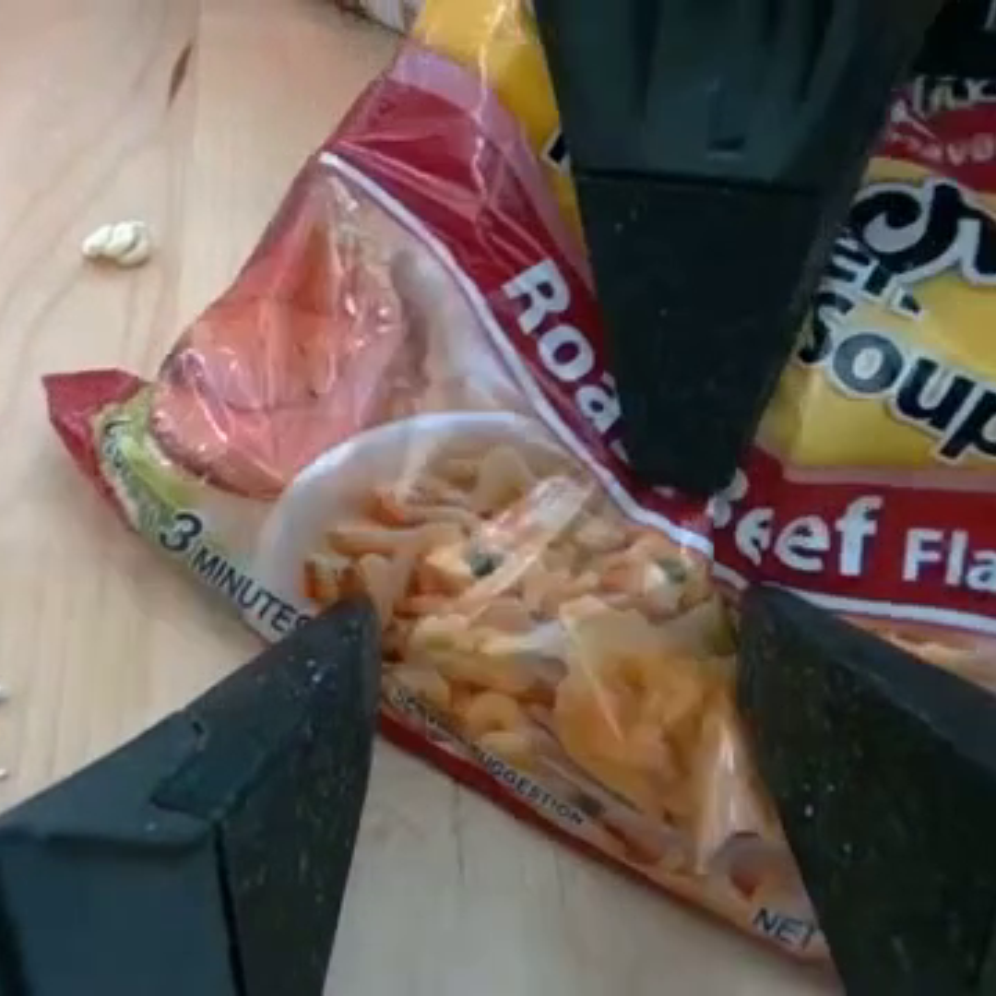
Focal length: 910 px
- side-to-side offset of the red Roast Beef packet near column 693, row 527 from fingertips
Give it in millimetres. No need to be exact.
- 14mm to the right
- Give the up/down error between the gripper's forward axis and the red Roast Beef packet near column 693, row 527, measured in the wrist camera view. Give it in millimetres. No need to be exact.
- 17mm up
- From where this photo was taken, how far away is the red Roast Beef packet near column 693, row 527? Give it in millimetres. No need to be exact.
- 101mm
